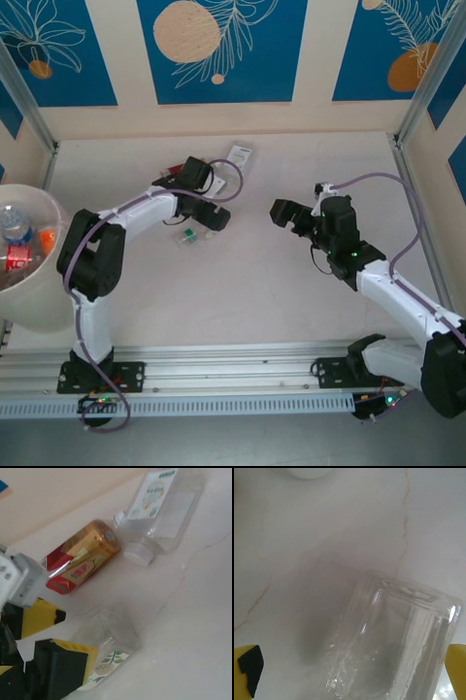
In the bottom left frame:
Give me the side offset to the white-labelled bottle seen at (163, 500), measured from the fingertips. Right by 2.0 cm
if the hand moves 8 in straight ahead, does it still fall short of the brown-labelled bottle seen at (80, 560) Yep
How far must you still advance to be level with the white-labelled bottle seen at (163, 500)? 30.0 cm
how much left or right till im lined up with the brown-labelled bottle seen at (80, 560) Left by 10.9 cm
